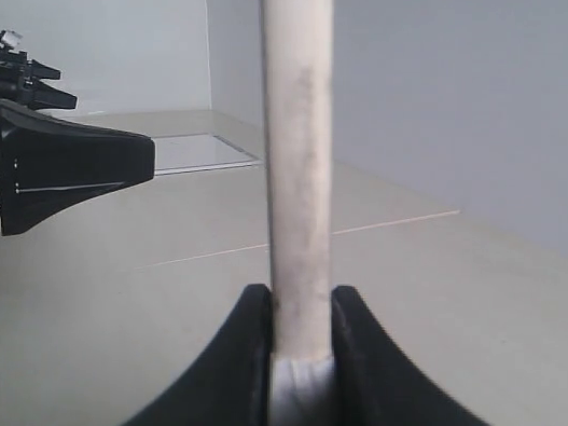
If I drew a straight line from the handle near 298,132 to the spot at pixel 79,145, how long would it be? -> About 0.206 m
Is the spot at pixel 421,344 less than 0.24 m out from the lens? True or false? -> False
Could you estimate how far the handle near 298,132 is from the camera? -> About 0.079 m
